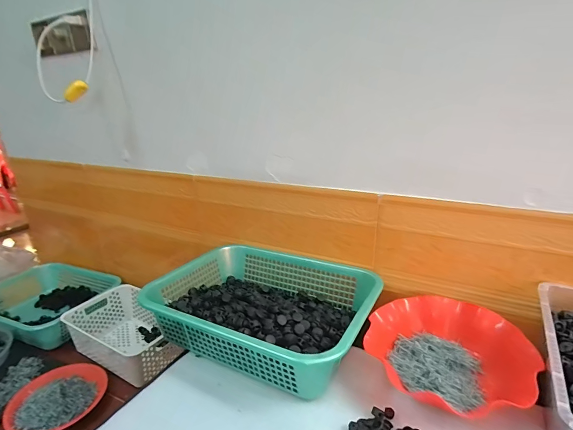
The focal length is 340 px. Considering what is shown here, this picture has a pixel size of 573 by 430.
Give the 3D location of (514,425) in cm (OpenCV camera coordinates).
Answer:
(30.0, 27.7, 45.3)

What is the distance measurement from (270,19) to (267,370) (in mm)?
1052

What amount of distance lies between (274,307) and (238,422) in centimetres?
17.5

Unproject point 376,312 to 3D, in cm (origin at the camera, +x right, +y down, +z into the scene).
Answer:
(15.9, 17.4, 60.5)

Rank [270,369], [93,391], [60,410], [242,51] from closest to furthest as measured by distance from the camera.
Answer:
[270,369]
[60,410]
[93,391]
[242,51]

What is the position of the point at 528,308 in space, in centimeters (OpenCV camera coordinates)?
(39.4, 15.2, 56.7)

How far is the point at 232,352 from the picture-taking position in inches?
20.75

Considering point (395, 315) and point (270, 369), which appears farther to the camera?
point (395, 315)

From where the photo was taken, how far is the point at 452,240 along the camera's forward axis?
2.008ft

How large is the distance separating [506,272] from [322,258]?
1.106 feet

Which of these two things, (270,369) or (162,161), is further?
(162,161)

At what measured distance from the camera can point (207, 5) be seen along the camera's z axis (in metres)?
1.008

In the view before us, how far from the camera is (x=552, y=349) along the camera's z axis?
0.405 meters

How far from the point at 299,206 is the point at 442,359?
14.76 inches

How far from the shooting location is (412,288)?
0.677 metres

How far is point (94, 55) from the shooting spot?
0.840 meters

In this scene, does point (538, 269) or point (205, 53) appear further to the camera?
point (205, 53)

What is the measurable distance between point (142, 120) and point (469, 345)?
944mm

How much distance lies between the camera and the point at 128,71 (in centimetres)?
89.5

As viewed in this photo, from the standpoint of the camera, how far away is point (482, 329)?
56.4cm

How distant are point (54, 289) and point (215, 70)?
94.6cm

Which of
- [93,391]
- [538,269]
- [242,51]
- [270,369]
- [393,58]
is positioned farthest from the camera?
[242,51]

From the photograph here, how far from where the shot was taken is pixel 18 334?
884 millimetres
